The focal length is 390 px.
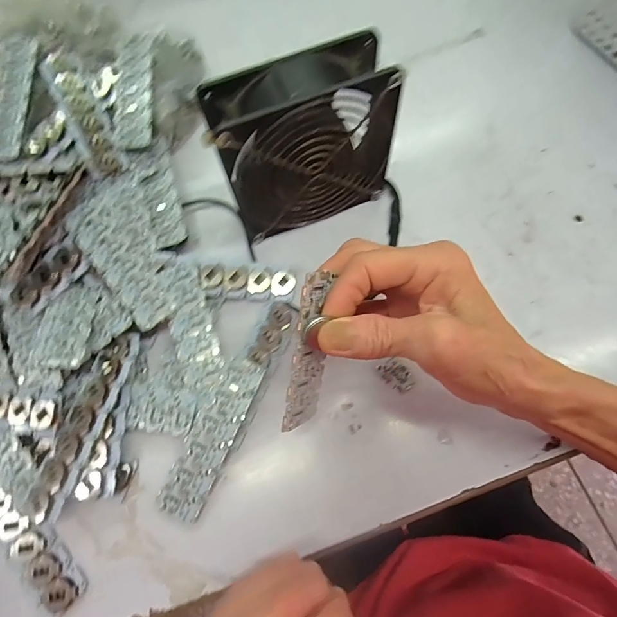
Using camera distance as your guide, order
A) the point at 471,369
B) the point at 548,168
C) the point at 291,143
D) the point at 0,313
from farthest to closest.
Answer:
the point at 548,168
the point at 0,313
the point at 291,143
the point at 471,369

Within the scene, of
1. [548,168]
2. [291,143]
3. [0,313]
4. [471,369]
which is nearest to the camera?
[471,369]

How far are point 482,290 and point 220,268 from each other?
0.600ft

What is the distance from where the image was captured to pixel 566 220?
1.020 feet

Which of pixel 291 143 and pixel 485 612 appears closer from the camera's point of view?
pixel 291 143

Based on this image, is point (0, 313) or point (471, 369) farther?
point (0, 313)

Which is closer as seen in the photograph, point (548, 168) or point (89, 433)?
point (89, 433)

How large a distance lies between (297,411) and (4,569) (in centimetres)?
21.6

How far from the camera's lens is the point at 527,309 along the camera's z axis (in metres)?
0.287

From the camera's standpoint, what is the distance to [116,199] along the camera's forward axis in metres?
0.294

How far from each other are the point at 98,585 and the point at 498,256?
0.355 metres

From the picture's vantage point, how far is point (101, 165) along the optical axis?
0.303 m

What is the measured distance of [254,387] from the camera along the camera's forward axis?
259 millimetres

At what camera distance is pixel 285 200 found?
0.920 ft

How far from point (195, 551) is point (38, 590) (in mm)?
96

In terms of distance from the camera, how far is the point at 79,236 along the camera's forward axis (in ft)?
0.923

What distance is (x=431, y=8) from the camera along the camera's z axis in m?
0.414

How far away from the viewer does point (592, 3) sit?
14.02 inches

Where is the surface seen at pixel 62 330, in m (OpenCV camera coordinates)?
(-0.164, 0.015, 0.256)

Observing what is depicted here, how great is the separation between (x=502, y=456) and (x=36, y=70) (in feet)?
1.485

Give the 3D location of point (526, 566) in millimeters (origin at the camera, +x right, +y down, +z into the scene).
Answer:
(199, 236, 352)

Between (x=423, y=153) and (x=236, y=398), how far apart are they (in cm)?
25.8

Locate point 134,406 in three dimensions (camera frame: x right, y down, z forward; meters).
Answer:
(-0.119, 0.067, 0.263)
